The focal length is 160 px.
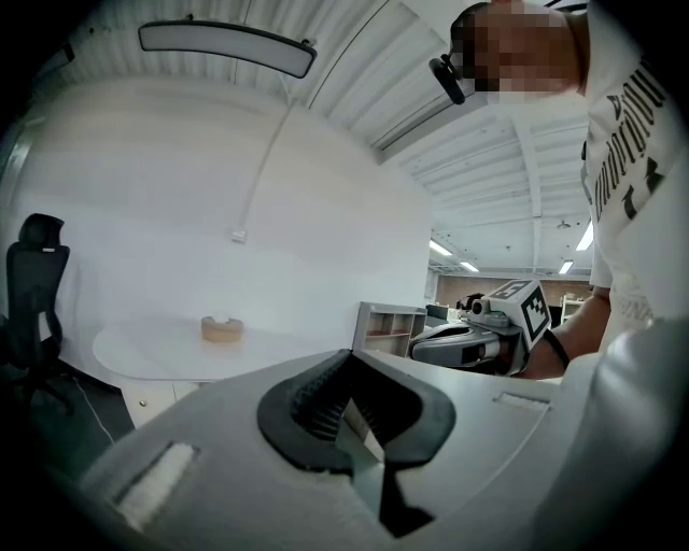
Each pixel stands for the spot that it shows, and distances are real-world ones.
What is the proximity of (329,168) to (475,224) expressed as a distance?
9.103 feet

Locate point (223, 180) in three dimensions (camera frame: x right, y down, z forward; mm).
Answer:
(-810, -617, 837)

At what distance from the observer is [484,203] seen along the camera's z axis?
184.0cm

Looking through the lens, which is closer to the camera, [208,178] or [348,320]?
[208,178]

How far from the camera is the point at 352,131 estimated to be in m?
1.326

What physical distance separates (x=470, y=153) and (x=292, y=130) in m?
1.706

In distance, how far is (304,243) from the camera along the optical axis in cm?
114.6

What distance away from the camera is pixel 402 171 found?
1699 mm

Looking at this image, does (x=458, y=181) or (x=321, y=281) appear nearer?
(x=321, y=281)

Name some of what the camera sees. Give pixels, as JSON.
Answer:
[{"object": "table", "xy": [162, 350]}]

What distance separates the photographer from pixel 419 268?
6.199ft

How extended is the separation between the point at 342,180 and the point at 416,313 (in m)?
1.549

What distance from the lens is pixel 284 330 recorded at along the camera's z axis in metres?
1.087

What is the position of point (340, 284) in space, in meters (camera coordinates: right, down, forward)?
(-0.043, 0.093, 1.317)

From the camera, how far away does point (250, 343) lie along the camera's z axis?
80.6cm

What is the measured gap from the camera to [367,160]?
56.33 inches

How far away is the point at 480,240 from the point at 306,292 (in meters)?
3.818

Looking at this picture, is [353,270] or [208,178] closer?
[208,178]
